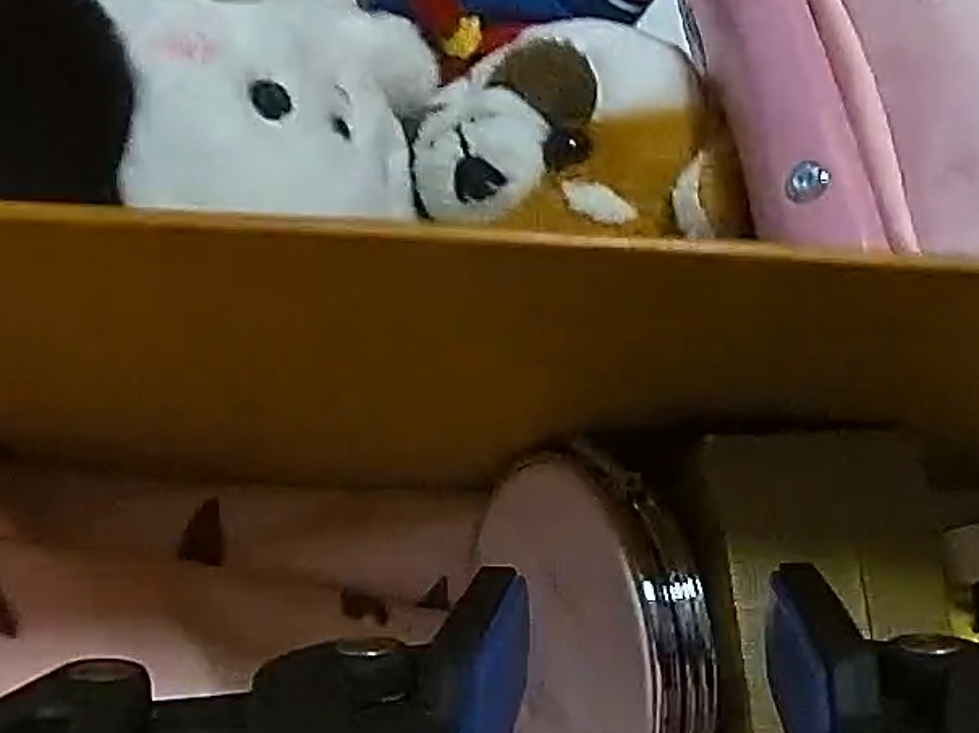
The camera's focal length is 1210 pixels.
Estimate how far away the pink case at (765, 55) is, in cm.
21.5
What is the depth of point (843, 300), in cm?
15.7
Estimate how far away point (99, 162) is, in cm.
16.7
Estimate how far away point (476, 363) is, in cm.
17.1
